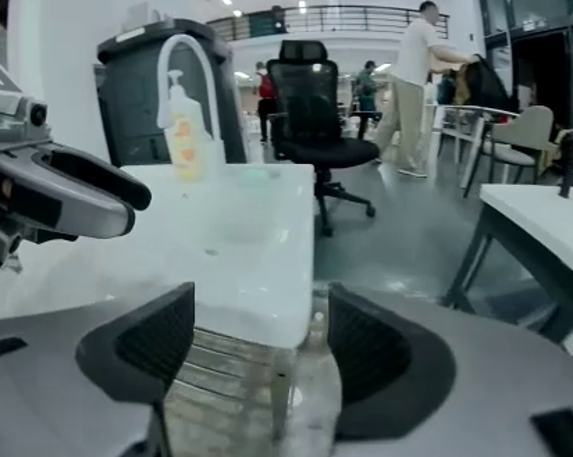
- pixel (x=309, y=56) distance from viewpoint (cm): 113
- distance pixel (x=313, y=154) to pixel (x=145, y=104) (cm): 79
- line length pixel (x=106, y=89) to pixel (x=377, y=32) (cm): 643
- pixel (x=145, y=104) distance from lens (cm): 61
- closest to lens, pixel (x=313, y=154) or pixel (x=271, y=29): pixel (x=313, y=154)
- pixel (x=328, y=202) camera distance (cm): 152
